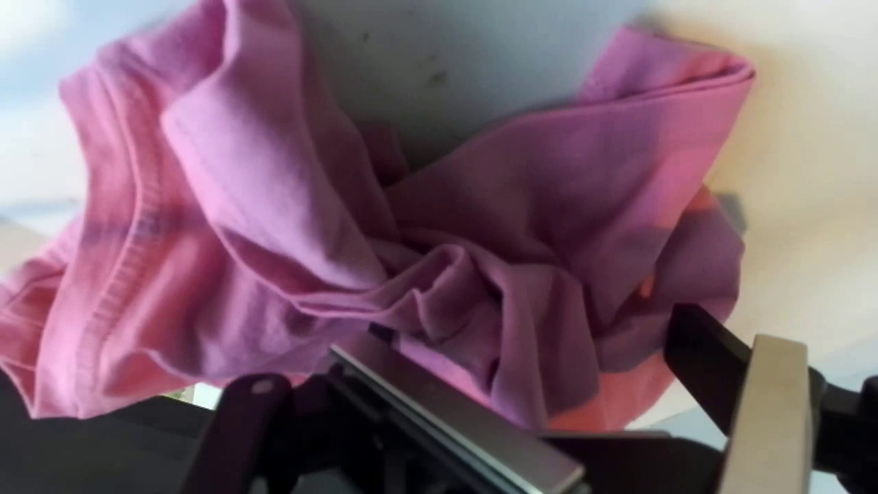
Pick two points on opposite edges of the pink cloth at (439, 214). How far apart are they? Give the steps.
Real size ~ 17.8 cm
Edges: (85, 207), (728, 221)
Size in the image = sqrt((728 - 85)**2 + (221 - 207)**2) = 643 px
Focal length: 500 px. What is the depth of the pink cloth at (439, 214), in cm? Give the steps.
Distance = focal length * real size / size in the image = 500 * 17.8 / 643 = 13.8 cm
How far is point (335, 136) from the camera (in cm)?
11.8
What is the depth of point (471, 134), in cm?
13.6
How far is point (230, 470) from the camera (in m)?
0.08
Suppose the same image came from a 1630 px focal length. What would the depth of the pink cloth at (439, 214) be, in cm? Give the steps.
Distance = focal length * real size / size in the image = 1630 * 17.8 / 643 = 45.1 cm
